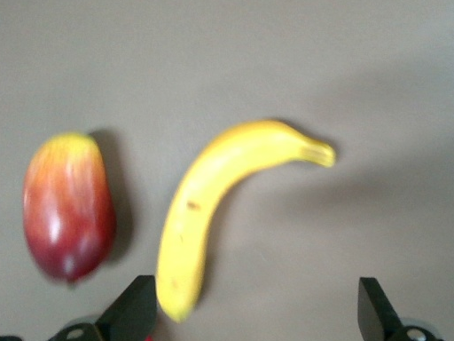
Q1. need the TCP aimed at the red-yellow mango-like fruit at pixel x=66, y=206, camera frame up or down?
A1. up

Q2. Is the red-yellow mango-like fruit at pixel x=66, y=206 left or right of the gripper, and by how much (centimetres)?
A2. left by 14.8

Q3. What is the yellow banana at pixel x=203, y=186's position relative to the fingertips, in the tool frame (centimetres)?
A3. left by 4.5, then up by 3.9, then forward by 9.2

